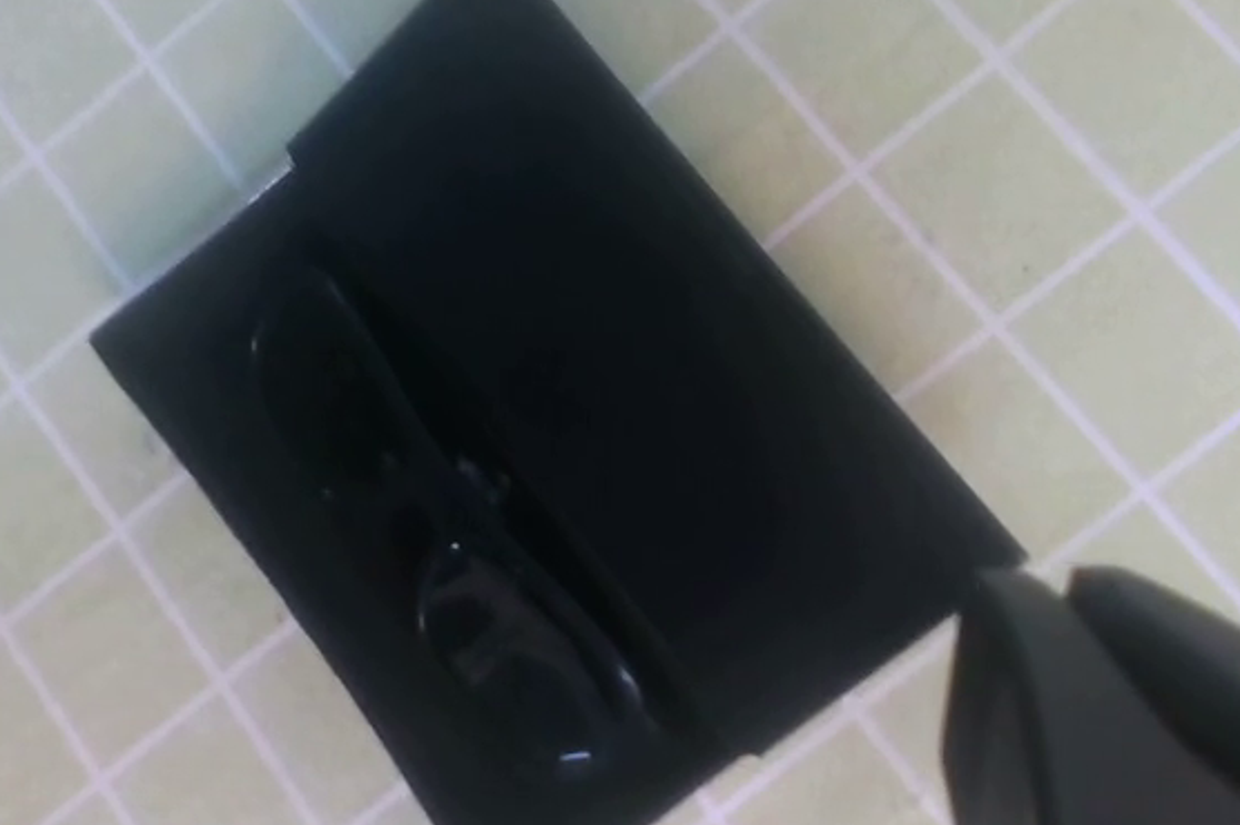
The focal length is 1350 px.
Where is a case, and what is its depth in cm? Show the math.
Pixel: (730, 382)
Edge pixels: (281, 179), (769, 747)
Size in the image = √((769 - 281)² + (747 - 179)²) = 749 px
Physical size ≈ 16.7 cm
Distance from the camera = focal length × physical size / size in the image = 1350 × 16.7 / 749 = 30.1 cm
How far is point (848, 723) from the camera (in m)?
0.314
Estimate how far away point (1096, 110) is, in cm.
30.5
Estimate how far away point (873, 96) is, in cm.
31.5
